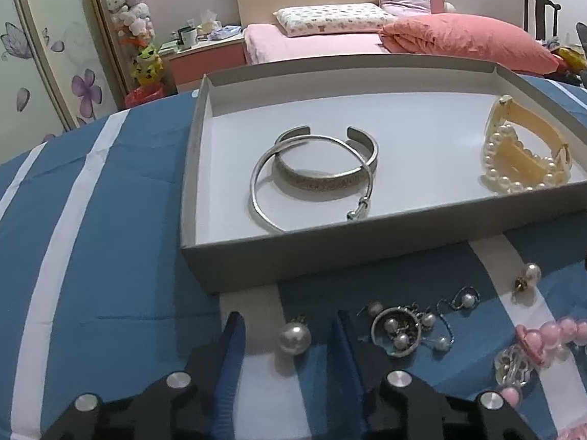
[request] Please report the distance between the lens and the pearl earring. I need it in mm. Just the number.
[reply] 118
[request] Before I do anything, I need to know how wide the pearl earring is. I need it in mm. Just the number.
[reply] 13
